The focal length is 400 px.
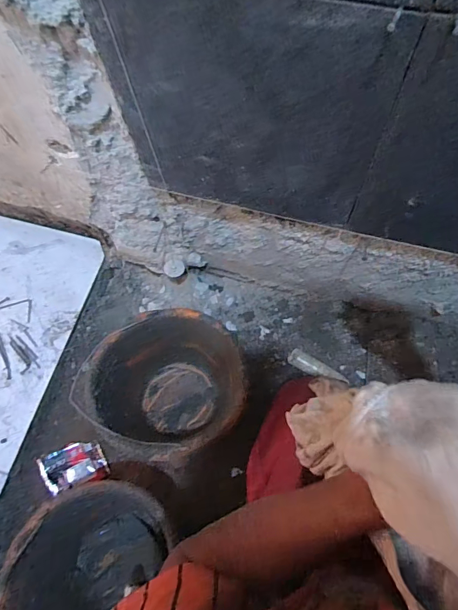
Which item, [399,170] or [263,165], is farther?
[263,165]

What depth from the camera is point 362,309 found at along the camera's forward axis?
82.7 cm

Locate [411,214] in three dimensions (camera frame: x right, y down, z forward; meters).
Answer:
(0.230, -0.114, 0.503)

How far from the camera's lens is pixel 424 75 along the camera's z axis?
0.342 m

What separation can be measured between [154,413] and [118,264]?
0.342 m

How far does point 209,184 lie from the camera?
581 mm

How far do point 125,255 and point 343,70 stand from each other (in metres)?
0.631

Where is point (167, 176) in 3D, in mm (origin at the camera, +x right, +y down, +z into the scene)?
(-89, -187, 586)

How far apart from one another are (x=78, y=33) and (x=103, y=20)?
57 millimetres

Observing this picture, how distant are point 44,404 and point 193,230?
0.450 metres

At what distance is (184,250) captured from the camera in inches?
32.37

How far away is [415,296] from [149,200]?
0.503m

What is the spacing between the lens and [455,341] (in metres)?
0.783

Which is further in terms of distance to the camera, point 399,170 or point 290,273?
point 290,273

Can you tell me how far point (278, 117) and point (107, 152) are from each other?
273 mm

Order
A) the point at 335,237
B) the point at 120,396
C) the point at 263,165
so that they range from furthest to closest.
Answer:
the point at 120,396 → the point at 335,237 → the point at 263,165

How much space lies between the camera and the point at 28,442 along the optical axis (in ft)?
2.528

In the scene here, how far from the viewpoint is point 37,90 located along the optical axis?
509 mm

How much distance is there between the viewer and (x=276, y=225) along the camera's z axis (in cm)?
64.3

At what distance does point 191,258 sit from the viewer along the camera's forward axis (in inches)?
33.05

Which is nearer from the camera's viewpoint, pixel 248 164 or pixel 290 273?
pixel 248 164

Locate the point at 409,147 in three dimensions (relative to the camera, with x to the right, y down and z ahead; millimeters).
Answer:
(193, -168, 426)

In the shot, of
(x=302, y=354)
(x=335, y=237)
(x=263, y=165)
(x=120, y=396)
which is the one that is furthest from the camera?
(x=302, y=354)
